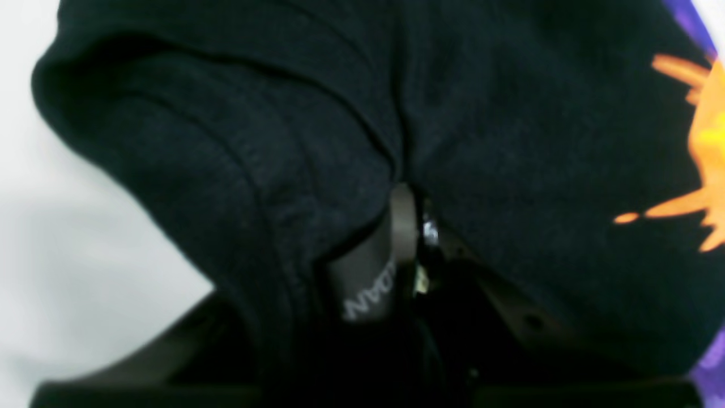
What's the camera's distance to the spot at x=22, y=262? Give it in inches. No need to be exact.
5 inches
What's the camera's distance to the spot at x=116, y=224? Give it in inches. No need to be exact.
5 inches
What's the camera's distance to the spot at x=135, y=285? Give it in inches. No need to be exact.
5 inches
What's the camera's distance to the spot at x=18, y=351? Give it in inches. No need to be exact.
5 inches
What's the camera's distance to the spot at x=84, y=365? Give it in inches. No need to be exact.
5 inches
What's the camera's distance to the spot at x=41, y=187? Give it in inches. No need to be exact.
4 inches
